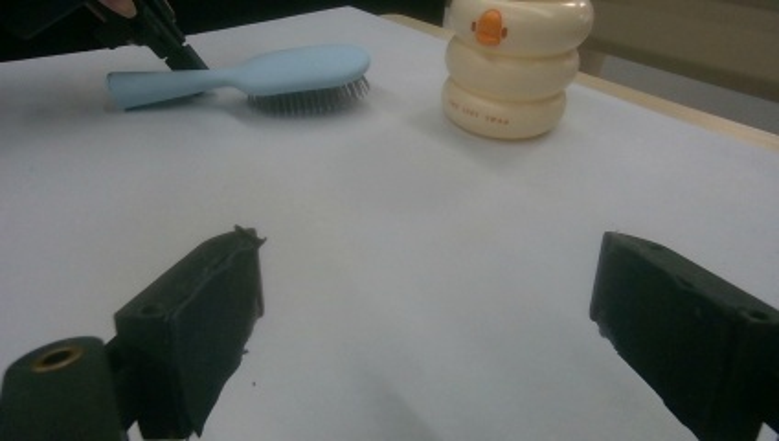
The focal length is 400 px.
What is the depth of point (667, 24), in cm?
139.4
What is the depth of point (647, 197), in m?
0.270
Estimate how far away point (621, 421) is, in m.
0.157
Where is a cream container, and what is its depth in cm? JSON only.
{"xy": [511, 56], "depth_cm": 27.8}
